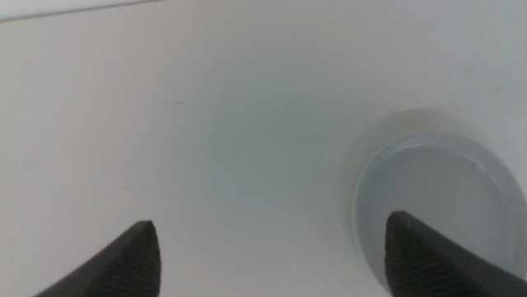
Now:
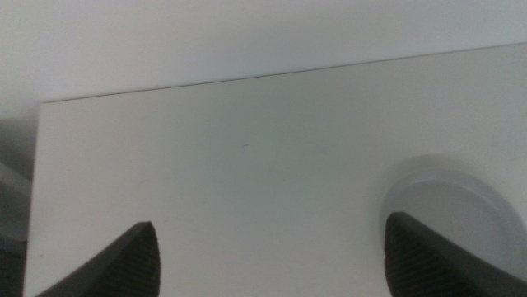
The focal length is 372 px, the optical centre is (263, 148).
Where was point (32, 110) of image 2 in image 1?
out of view
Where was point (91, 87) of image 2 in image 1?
out of view
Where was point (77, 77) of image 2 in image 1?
out of view
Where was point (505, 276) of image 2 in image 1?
on the gripper
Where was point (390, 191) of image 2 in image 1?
[373, 161]
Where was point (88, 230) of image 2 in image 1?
out of view
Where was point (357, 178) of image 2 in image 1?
[333, 144]
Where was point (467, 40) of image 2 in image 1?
out of view
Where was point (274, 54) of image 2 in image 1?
out of view
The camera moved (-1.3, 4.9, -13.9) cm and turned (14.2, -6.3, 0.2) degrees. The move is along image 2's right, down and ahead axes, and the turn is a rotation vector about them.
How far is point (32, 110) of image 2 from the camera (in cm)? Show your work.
Same point in image 1: out of view, so can't triangulate
Depth: about 56.1 cm
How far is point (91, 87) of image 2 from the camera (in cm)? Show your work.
Same point in image 1: out of view, so can't triangulate
Depth: about 54.4 cm
